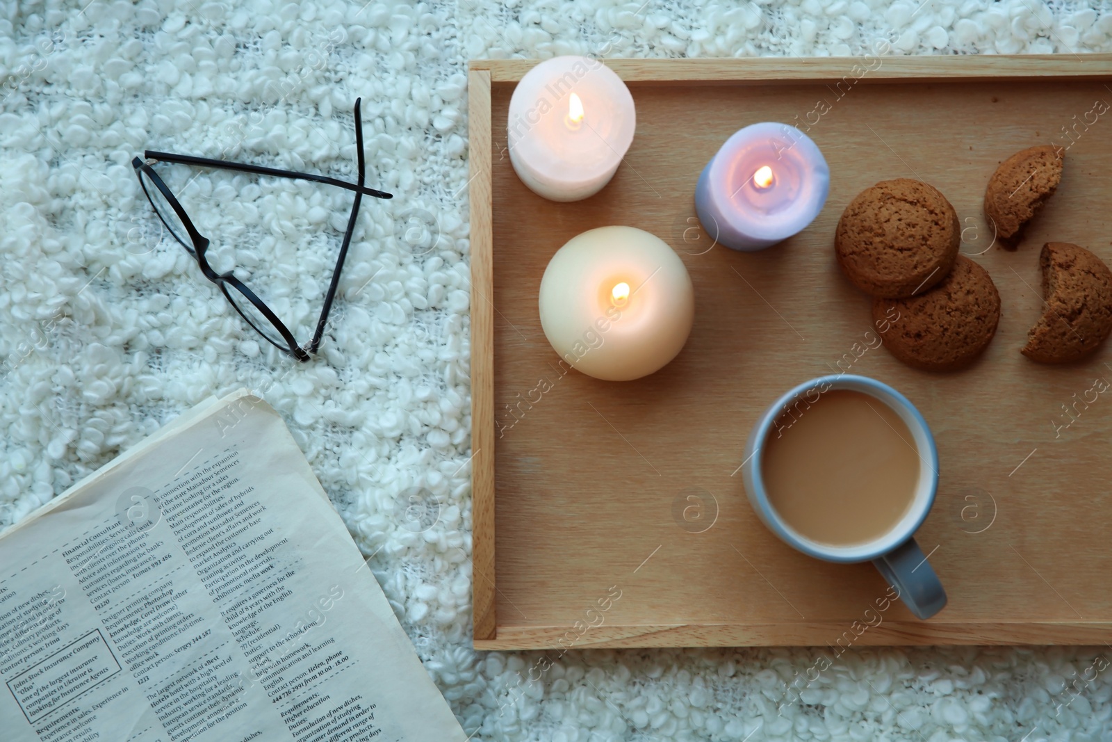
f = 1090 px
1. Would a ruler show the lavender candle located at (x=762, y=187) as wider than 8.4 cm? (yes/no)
No
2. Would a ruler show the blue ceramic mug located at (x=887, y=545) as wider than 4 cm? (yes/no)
Yes
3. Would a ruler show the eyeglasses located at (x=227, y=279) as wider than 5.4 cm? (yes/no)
Yes
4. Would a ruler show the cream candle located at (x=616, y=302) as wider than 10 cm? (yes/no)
No
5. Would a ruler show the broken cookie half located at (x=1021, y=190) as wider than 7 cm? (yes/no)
No
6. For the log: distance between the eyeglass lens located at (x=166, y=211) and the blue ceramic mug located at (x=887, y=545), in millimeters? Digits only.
403
